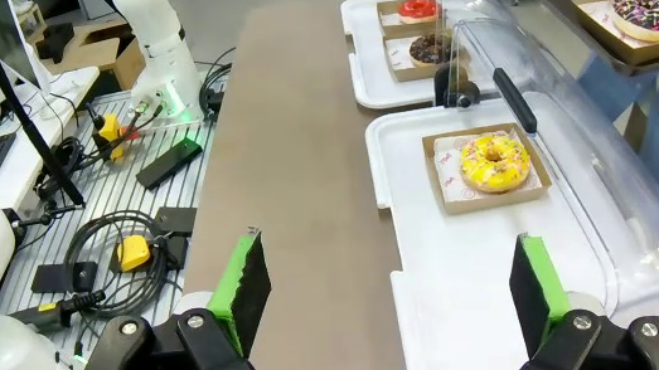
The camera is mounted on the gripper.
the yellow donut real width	92 mm
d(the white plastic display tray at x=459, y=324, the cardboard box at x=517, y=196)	184 mm
